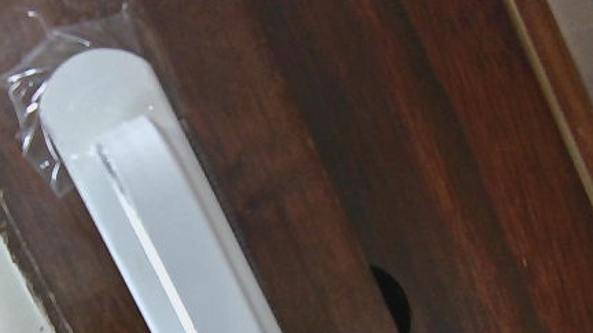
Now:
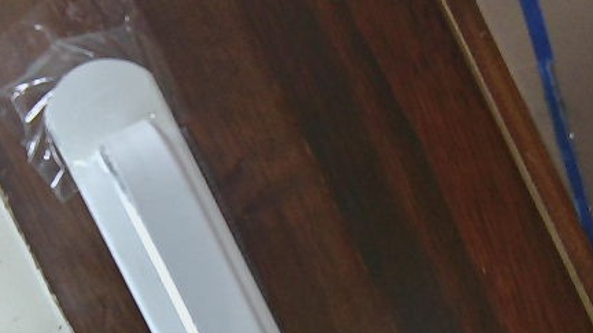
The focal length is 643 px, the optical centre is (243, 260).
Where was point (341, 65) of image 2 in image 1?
[367, 23]
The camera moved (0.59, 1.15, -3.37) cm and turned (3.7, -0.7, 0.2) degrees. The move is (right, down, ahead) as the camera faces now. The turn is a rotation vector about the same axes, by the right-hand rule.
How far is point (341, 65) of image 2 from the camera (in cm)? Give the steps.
In image 1: (367, 23)
Lens distortion: small
Without the rotation = (367, 23) rotated by (-3.7, 0.7, -0.2) degrees = (372, 68)
Shift in x = 372 - 341 = 31 px
Pixels from centre = 372 - 243 = 129 px
Depth = (focal length * move right - pixels from centre * move ahead) / shift = (643 * 0.59 - 129 * (-3.37)) / 31 = (379.37 - (-434.73)) / 31 = 814.1 / 31 = 26.3 cm
